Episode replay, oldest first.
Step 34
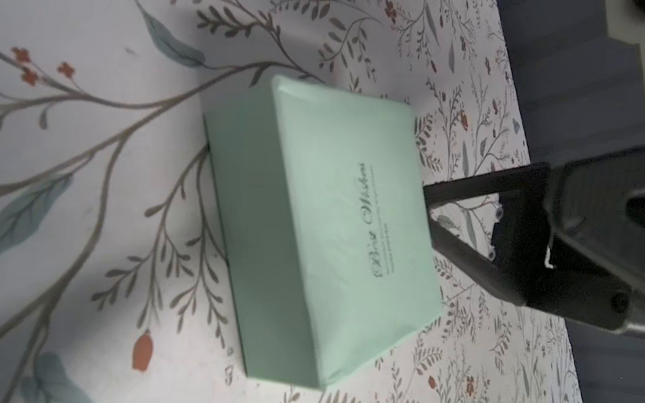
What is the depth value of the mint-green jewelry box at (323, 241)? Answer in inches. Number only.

4.9

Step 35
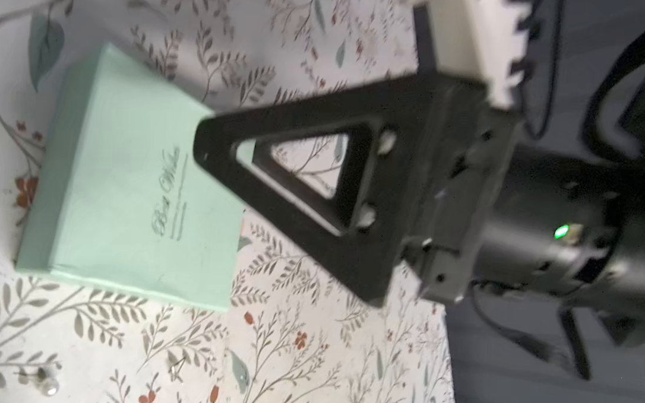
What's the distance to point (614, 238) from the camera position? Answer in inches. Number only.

6.4

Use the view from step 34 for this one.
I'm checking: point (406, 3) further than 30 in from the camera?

No

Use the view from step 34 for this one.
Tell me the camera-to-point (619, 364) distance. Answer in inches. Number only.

24.1

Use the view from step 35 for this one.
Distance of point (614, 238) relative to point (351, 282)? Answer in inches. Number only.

4.2

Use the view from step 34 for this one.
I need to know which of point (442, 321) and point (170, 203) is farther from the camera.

point (442, 321)

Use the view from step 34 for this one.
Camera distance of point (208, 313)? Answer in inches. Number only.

5.0

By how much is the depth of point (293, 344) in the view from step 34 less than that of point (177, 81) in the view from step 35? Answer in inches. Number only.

4.2

